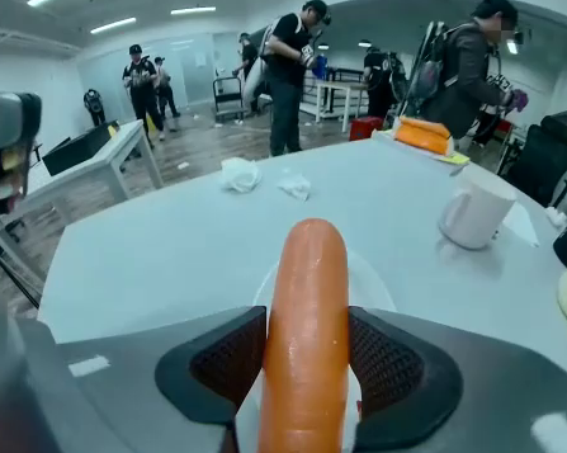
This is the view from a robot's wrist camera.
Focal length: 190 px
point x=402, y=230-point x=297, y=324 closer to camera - Point x=297, y=324
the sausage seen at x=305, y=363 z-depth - 9 cm
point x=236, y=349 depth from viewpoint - 8 cm
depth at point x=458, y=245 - 20 cm
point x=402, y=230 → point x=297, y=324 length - 21 cm
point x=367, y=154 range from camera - 41 cm
